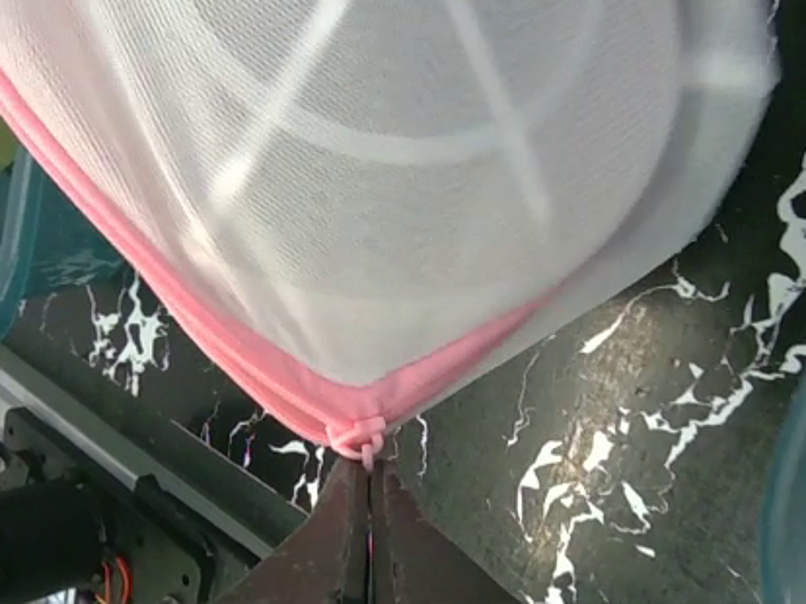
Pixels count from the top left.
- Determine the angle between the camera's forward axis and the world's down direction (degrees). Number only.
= 36
